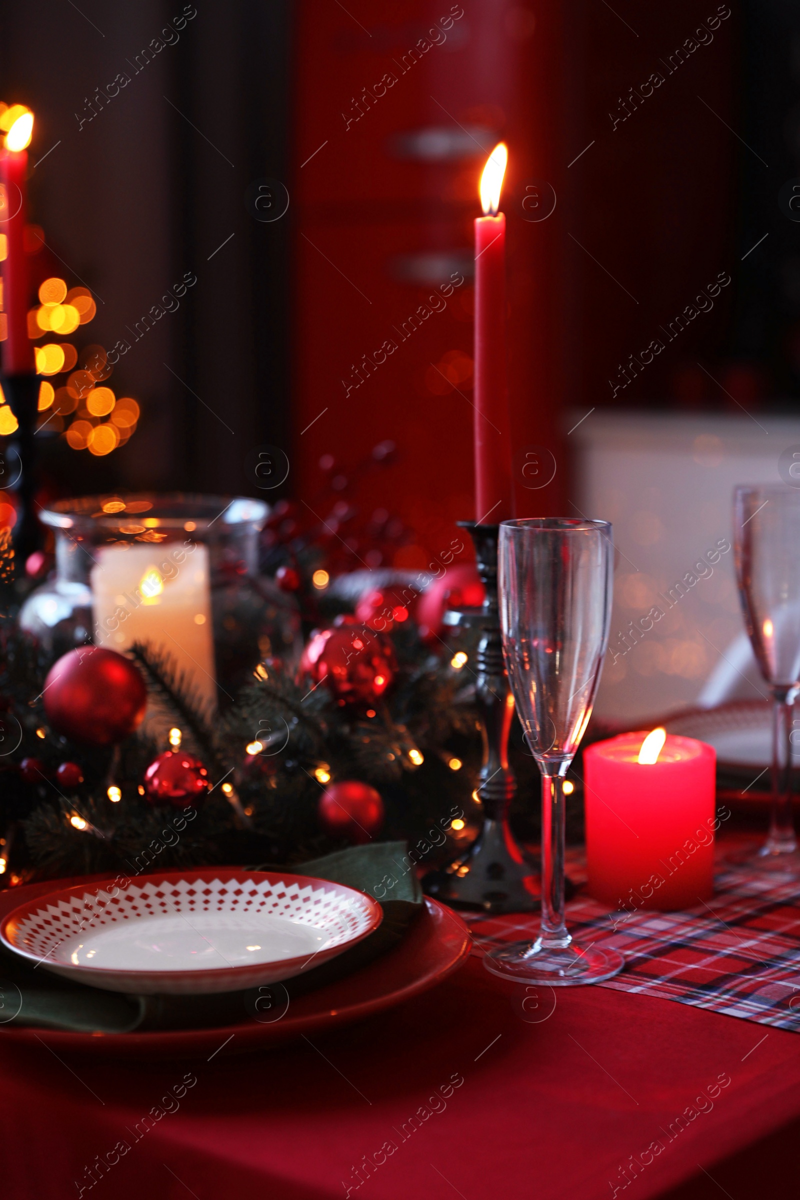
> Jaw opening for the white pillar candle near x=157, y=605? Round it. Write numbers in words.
eight centimetres
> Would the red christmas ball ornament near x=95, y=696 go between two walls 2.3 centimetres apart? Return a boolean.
false
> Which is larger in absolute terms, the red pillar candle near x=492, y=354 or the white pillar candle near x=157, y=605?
the red pillar candle
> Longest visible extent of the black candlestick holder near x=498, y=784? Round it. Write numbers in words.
twenty-one centimetres
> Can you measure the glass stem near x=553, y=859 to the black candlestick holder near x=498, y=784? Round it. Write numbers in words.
eleven centimetres
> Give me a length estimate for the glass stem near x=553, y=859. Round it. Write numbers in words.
nine centimetres
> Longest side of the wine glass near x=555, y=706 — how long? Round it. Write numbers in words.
twenty-two centimetres
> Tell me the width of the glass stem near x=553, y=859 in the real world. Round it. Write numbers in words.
one centimetre
